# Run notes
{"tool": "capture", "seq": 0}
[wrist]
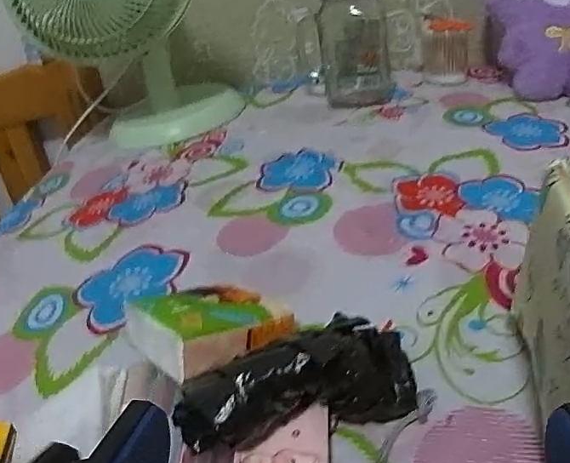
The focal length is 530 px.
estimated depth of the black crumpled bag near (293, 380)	199 millimetres
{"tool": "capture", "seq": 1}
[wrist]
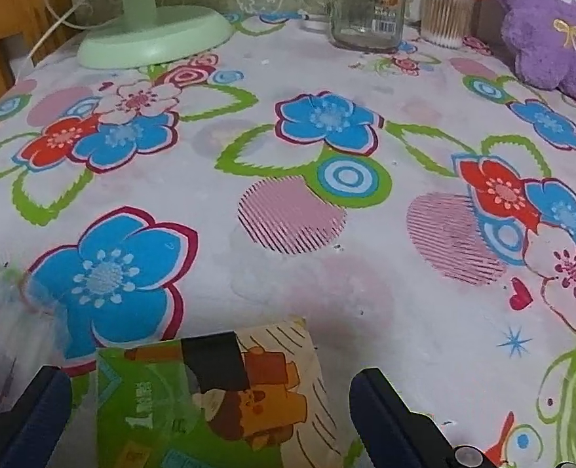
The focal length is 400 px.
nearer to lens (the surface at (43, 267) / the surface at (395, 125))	The surface at (43, 267)
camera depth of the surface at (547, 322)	159 millimetres
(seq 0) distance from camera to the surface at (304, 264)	332 millimetres
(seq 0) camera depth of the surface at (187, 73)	714 millimetres
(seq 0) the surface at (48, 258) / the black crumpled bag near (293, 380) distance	287 millimetres
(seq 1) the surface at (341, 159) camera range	233 millimetres
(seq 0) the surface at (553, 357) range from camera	169 millimetres
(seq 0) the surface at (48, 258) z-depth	403 millimetres
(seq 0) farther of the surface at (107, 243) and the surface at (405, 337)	The surface at (107, 243)
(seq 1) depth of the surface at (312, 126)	258 millimetres
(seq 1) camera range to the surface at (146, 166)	225 millimetres
